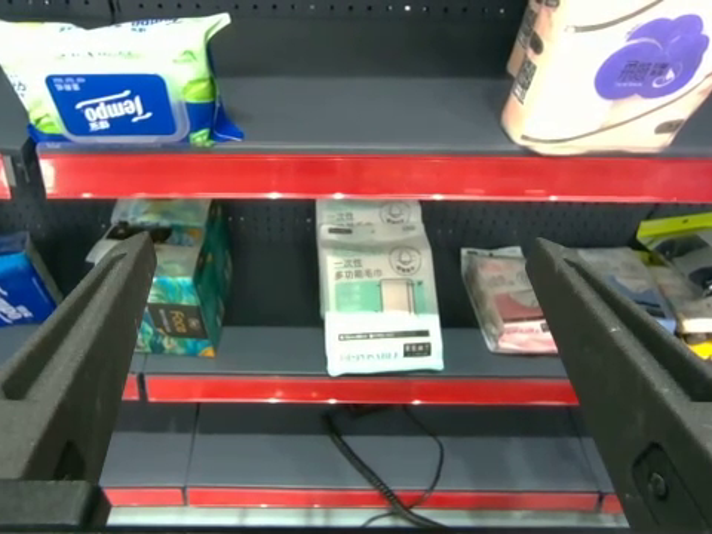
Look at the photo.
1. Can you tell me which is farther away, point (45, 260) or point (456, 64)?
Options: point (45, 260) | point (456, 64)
point (45, 260)
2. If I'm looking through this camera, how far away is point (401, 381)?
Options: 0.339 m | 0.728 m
0.728 m
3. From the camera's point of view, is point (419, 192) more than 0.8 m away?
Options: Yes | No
No
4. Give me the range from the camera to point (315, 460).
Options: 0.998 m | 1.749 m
0.998 m
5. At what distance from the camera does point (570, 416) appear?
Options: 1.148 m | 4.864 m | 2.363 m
1.148 m
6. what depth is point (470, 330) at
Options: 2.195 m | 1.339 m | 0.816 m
0.816 m
